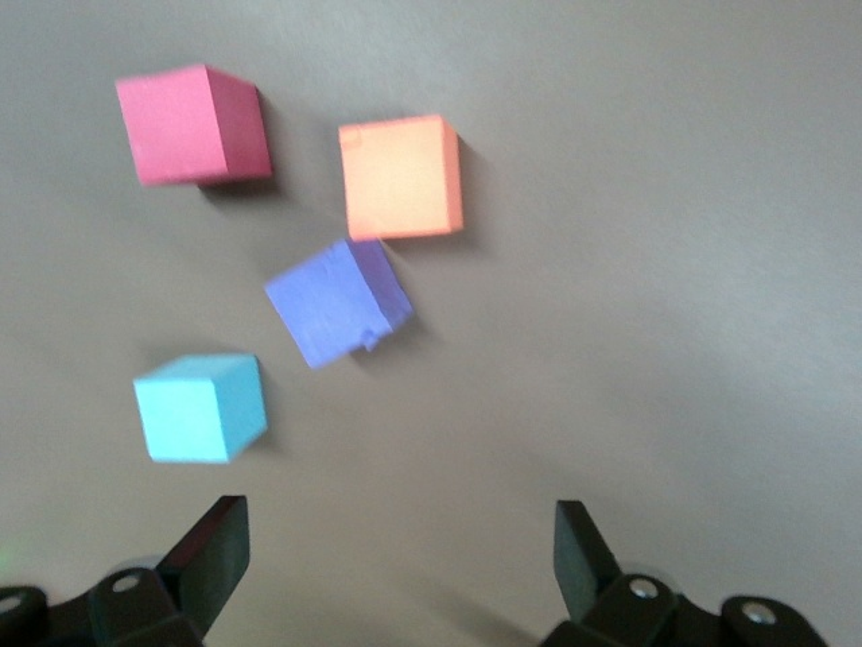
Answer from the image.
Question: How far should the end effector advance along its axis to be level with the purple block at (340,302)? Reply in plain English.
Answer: 158 millimeters.

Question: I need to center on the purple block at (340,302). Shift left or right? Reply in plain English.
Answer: Left, judging by the image.

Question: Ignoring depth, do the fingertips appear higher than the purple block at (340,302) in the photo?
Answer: No.

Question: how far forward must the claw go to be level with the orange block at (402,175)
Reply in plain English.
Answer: Still 141 millimeters.

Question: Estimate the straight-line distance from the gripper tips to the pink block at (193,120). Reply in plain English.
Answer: It measures 267 millimeters.

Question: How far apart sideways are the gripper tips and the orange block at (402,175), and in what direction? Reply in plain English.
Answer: 9 millimeters left, roughly.

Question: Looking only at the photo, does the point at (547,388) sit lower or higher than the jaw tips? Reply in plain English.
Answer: In the photo, the point at (547,388) appears higher than the jaw tips.

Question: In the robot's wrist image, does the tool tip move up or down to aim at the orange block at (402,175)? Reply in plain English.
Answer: Nudge it up.

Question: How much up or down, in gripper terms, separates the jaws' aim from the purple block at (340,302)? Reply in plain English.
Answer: Should be 65 millimeters up.

